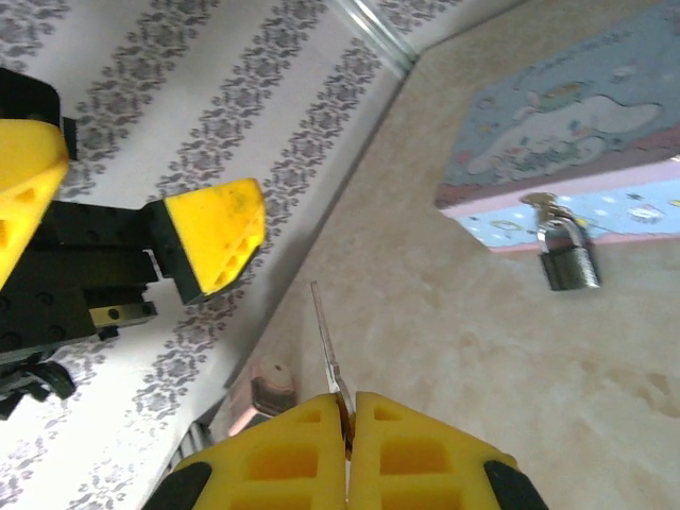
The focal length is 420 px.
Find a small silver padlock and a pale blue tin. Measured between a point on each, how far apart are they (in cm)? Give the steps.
Small silver padlock: at (568, 258), depth ≈ 27.4 cm
Pale blue tin: at (563, 139), depth ≈ 26.2 cm
Offset across the image ≈ 7.6 cm
Depth offset = 27.4 - 26.2 = 1.2 cm
Straight-line distance = √(offset across the image² + depth offset²) = √(7.6² + 1.2²) = 7.7 cm
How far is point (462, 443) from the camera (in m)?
0.07
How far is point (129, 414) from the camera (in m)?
0.63
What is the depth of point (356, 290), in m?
0.50
